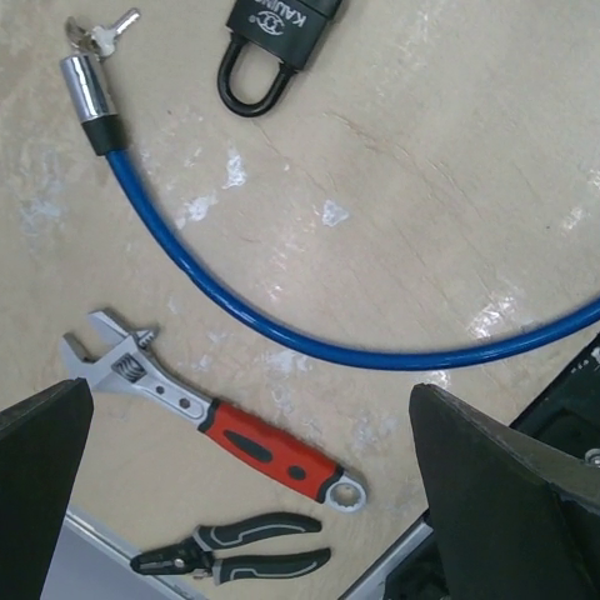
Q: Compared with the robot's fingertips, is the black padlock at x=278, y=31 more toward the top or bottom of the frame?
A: The black padlock at x=278, y=31 is nearer the top of the frame than the robot's fingertips.
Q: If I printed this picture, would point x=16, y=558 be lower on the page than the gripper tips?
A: Yep.
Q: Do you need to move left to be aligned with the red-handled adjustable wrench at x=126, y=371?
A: yep
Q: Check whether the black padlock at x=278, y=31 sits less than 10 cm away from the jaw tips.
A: nope
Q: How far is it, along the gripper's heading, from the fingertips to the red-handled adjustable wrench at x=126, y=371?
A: The red-handled adjustable wrench at x=126, y=371 is 5.8 in ahead.
